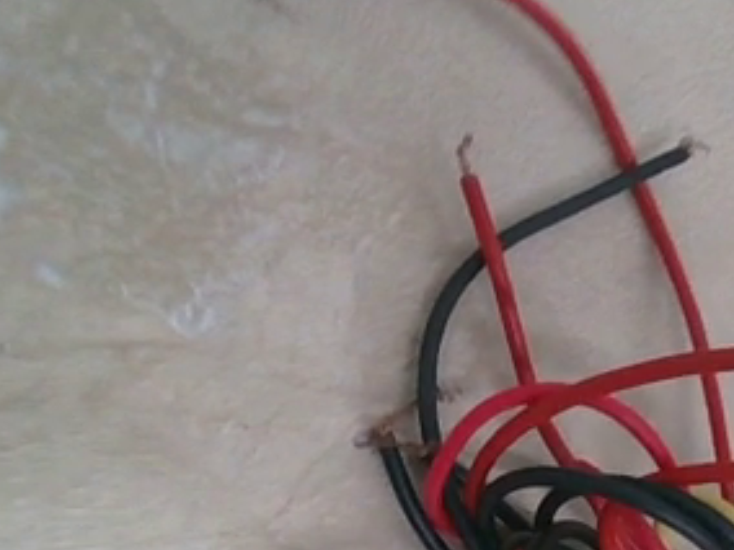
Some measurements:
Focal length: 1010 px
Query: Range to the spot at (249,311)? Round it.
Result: 6 in.
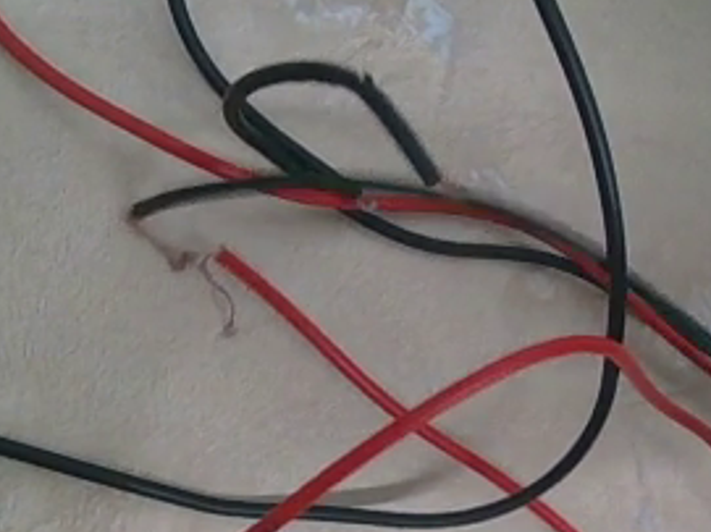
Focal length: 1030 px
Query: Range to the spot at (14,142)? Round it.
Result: 8 in.
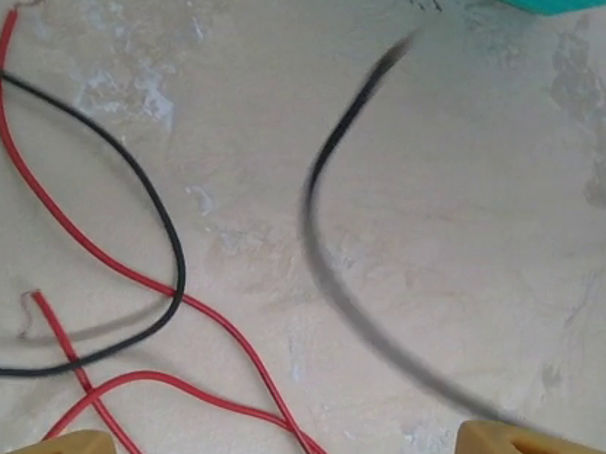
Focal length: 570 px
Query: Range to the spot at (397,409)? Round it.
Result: 11 in.
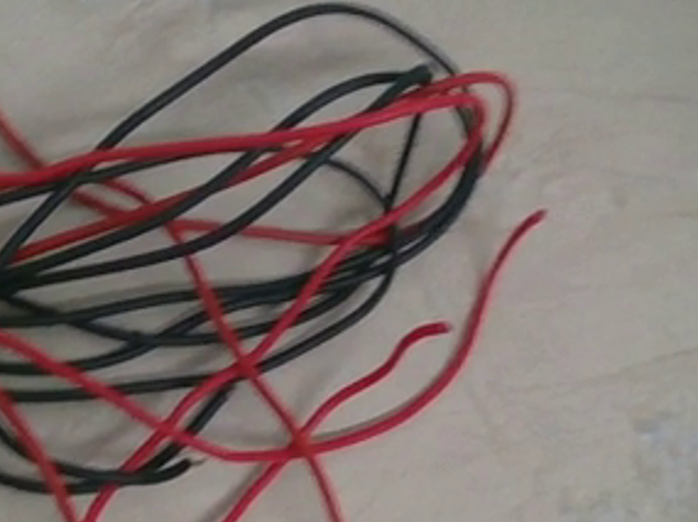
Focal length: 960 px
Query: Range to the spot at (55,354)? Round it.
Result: 9 in.
